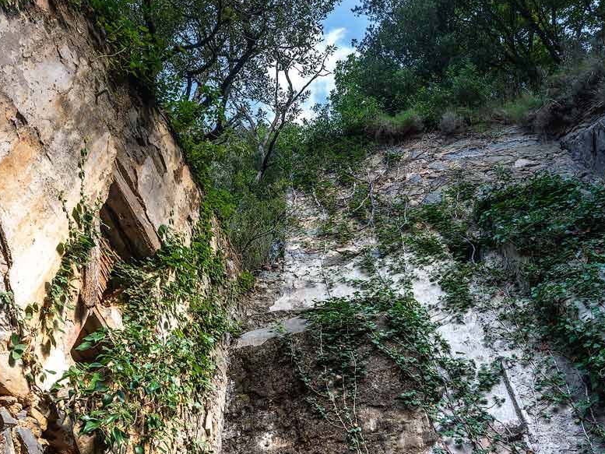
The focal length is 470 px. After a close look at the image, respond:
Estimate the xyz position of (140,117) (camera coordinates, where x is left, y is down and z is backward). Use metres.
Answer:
(1.48, -1.00, -4.23)

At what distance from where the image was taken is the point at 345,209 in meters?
8.13

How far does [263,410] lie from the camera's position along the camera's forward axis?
4.87 metres

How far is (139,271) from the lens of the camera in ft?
12.2

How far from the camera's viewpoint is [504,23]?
12.4m

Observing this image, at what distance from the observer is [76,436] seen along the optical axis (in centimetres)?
250

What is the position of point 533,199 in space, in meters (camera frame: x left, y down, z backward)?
(-3.12, -0.36, -6.65)

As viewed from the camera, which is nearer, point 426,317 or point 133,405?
point 133,405

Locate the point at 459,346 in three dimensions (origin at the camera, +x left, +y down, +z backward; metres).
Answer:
(-1.71, 1.31, -5.30)

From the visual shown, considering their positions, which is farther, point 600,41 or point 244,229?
point 600,41

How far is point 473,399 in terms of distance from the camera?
4.72 m

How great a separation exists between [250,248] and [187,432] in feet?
11.3

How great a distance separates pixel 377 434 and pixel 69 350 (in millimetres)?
2966

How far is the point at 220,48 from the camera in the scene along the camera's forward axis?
798 centimetres

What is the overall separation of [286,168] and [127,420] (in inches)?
280

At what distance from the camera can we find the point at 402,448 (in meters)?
4.31

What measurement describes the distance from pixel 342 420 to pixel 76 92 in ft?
12.2

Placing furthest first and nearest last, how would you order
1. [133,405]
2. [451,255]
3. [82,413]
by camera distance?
[451,255] > [133,405] > [82,413]

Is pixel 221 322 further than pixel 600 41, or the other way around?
pixel 600 41

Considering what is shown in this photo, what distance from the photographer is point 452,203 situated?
293 inches

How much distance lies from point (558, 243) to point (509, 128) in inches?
155

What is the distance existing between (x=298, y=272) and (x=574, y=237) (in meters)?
3.45

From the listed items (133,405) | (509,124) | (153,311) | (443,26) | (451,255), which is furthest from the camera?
(443,26)
